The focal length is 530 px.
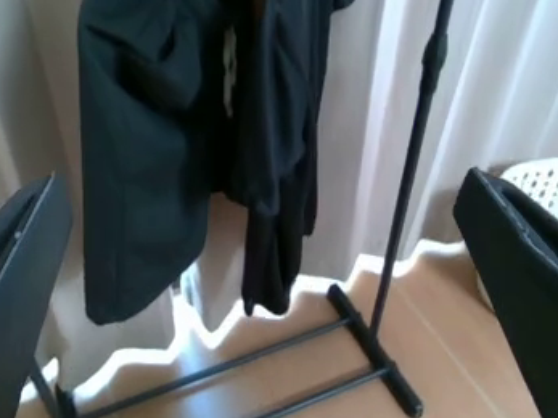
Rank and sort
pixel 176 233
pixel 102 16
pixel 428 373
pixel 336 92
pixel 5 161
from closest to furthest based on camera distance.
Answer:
pixel 102 16 < pixel 176 233 < pixel 5 161 < pixel 336 92 < pixel 428 373

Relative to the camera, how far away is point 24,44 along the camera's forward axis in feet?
2.529

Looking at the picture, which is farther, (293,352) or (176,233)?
(293,352)

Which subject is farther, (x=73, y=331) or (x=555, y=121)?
(x=555, y=121)

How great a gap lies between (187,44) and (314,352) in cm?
103.7

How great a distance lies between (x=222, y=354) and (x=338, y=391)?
1.017ft

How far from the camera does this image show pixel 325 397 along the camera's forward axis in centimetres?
127.6

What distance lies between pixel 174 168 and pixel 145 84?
0.392 ft

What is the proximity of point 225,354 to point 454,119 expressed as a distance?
2.700 feet

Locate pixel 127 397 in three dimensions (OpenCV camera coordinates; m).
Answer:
(-0.382, 0.477, 1.285)

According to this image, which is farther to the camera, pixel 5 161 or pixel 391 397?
pixel 391 397

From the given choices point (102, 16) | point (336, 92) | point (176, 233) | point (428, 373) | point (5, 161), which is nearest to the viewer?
point (102, 16)

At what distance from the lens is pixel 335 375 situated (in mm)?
1337

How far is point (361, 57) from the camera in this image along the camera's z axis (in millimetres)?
1053

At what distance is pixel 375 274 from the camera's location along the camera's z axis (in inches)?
63.23

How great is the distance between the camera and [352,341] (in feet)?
4.636

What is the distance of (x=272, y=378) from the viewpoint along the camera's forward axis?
1.327 metres

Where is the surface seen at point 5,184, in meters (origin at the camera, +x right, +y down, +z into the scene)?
(-0.484, -0.044, 0.882)

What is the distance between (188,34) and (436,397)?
109.7cm

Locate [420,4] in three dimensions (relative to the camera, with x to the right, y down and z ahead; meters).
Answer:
(0.274, -0.402, 1.054)

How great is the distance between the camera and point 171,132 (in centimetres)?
55.7

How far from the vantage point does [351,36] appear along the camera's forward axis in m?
1.019

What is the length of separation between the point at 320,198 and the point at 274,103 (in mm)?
748
